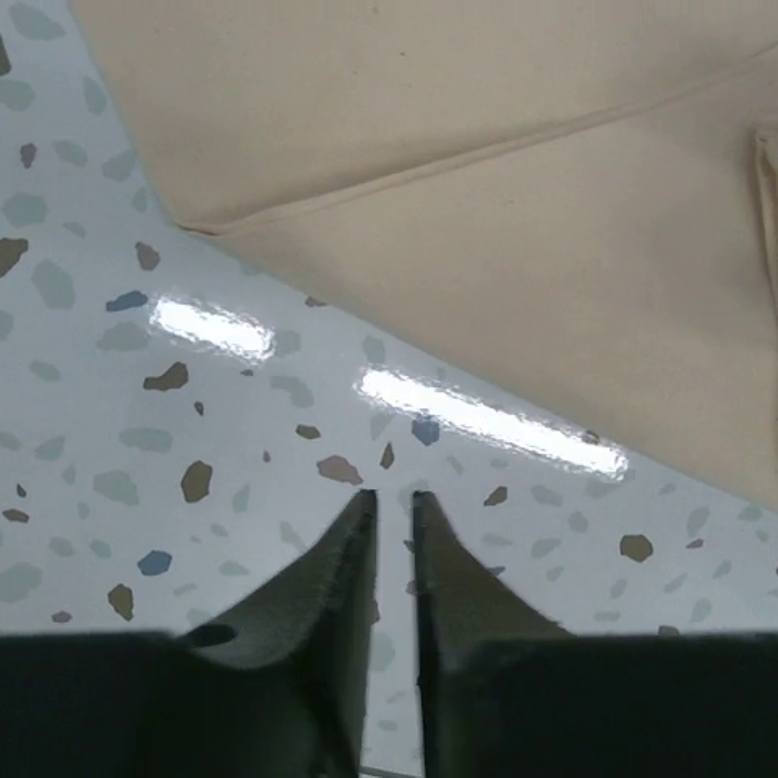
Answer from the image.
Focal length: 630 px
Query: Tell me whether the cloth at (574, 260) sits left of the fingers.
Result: no
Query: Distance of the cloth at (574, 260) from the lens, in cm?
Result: 25.4 cm
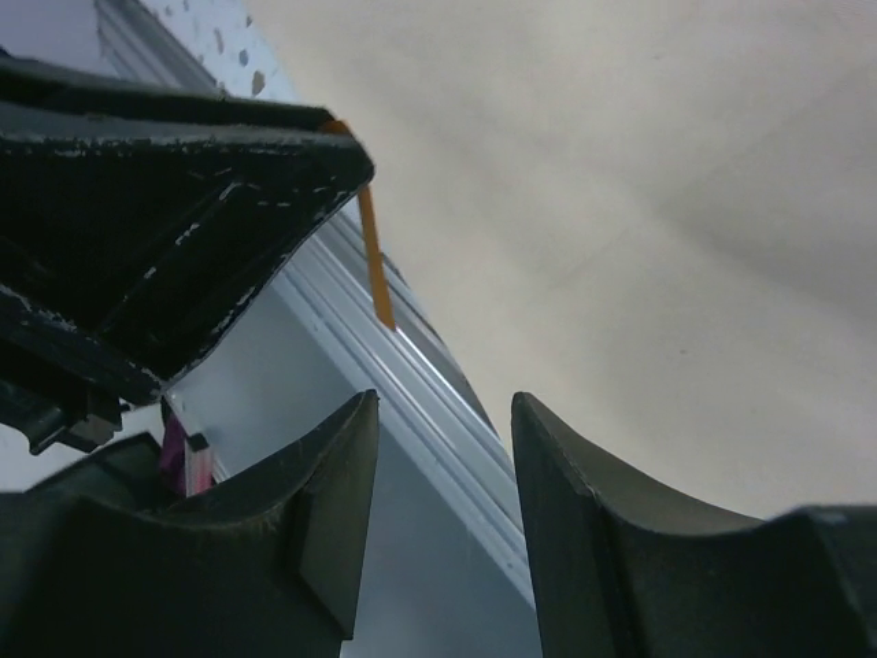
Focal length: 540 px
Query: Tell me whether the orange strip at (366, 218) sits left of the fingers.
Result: yes
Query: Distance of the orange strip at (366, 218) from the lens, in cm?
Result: 17.1 cm
